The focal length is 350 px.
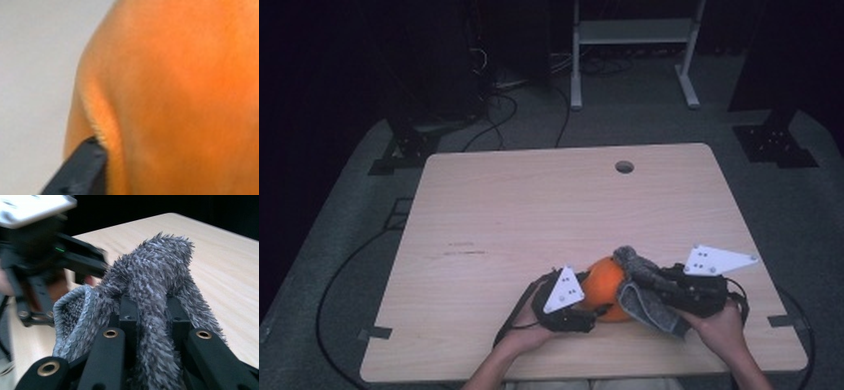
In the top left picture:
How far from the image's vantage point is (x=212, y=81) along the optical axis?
0.070 meters

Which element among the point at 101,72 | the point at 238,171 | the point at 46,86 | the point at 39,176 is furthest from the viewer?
the point at 46,86

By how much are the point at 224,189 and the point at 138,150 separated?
0.020 m

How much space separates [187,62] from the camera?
0.241 feet

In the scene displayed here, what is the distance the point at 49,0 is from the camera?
1.688 feet

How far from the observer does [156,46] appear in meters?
0.078

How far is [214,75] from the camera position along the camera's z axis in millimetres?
70

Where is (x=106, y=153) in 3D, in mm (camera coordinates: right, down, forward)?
(-5, 13, 82)

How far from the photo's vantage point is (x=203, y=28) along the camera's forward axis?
0.246 ft

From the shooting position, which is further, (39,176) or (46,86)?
(46,86)

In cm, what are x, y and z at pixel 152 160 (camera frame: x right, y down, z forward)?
(0.5, 1.3, 7.4)

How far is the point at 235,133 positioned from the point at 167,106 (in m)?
0.015

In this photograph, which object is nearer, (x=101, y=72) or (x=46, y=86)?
(x=101, y=72)

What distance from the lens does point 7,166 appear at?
0.252m

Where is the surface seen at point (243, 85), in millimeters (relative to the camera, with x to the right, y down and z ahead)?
(23, -3, 68)

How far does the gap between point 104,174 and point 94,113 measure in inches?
0.61

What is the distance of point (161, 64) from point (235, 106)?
0.019m

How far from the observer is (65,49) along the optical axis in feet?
1.247

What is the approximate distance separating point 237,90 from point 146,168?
25 mm

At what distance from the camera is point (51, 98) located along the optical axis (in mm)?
311

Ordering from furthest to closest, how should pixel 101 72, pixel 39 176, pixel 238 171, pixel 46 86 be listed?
1. pixel 46 86
2. pixel 39 176
3. pixel 101 72
4. pixel 238 171

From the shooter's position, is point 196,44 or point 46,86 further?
point 46,86

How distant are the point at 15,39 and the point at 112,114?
37.1 centimetres
